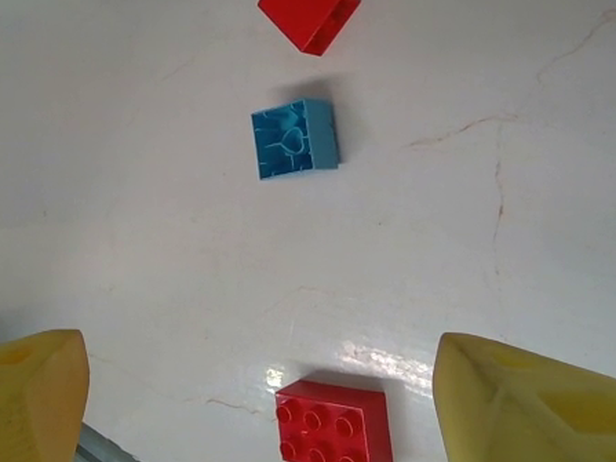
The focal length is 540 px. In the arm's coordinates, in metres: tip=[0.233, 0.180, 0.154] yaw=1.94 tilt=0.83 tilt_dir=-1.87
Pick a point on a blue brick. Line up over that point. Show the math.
Blue brick: pixel (294, 138)
Going straight down, the gripper lands at: (509, 257)
Offset right in the image ≈ -0.089 m
Offset up in the image ≈ 0.046 m
Image right, in the arm's axes = (cos(yaw), sin(yaw)) = (cos(1.94), sin(1.94)) = (-0.361, 0.933)
Image up, in the arm's axes = (-sin(yaw), cos(yaw)) = (-0.933, -0.361)
Move = offset right × image right + offset up × image up = -0.089 × (-0.361, 0.933) + 0.046 × (-0.933, -0.361) = (-0.011, -0.100) m
Goal = tip + move = (0.233, 0.180) + (-0.011, -0.100) = (0.222, 0.080) m
Distance to move = √((-0.011)² + (-0.100)²) = 0.101 m
Lined up already (within 0.02 m)? 0.101 ≥ 0.02, so no
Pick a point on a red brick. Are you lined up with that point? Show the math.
Red brick: pixel (335, 429)
Going straight down, the gripper lands at: (509, 257)
Offset right in the image ≈ -0.062 m
Offset up in the image ≈ -0.078 m
Image right, in the arm's axes = (cos(yaw), sin(yaw)) = (cos(1.94), sin(1.94)) = (-0.361, 0.933)
Image up, in the arm's axes = (-sin(yaw), cos(yaw)) = (-0.933, -0.361)
Move = offset right × image right + offset up × image up = -0.062 × (-0.361, 0.933) + (-0.078) × (-0.933, -0.361) = (0.095, -0.030) m
Goal = tip + move = (0.233, 0.180) + (0.095, -0.030) = (0.328, 0.150) m
Distance to move = √(0.095² + (-0.030)²) = 0.100 m
Lined up (within 0.02 m)? 0.100 ≥ 0.02, so no
